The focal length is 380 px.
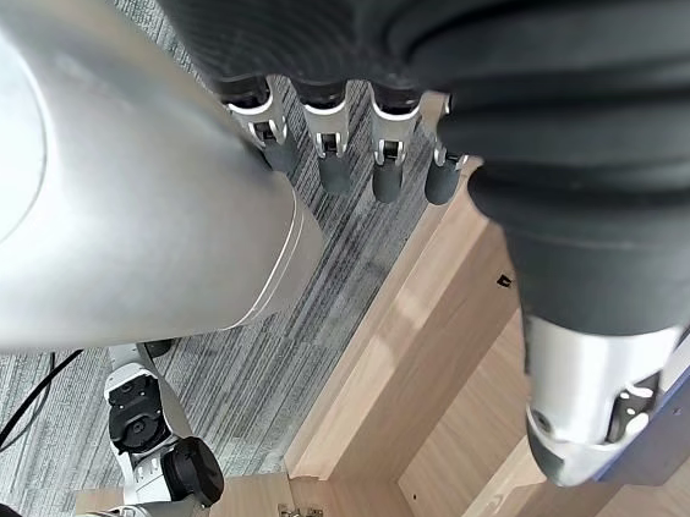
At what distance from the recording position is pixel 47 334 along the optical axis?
0.103 m

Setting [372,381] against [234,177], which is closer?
[234,177]

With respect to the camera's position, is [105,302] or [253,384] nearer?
[105,302]

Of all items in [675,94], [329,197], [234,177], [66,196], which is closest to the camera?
[675,94]

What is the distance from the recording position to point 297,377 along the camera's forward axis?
835 millimetres

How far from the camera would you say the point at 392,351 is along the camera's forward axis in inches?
31.77

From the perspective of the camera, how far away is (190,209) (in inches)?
4.70

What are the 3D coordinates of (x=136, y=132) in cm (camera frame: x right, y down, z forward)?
(-5.1, -3.1, 10.0)

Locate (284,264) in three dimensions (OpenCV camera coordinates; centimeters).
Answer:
(-2.9, 0.3, 18.6)

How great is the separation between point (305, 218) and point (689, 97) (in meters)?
0.177

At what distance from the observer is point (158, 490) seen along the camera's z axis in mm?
430

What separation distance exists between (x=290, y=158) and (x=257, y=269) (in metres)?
0.049

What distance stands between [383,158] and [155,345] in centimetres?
66.1

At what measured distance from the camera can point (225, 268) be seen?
0.473 ft

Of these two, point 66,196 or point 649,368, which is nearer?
point 649,368

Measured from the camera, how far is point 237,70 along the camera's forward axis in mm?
88

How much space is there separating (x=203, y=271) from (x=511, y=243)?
0.105 metres

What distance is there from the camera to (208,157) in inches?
4.90

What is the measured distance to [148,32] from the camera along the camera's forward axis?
53.2cm

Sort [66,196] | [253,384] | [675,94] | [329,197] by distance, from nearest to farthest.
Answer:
[675,94] < [66,196] < [329,197] < [253,384]

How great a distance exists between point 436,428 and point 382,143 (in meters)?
0.982

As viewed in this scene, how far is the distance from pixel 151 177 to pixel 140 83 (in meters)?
0.022

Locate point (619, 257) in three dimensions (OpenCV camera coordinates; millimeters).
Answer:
(37, 0, 50)
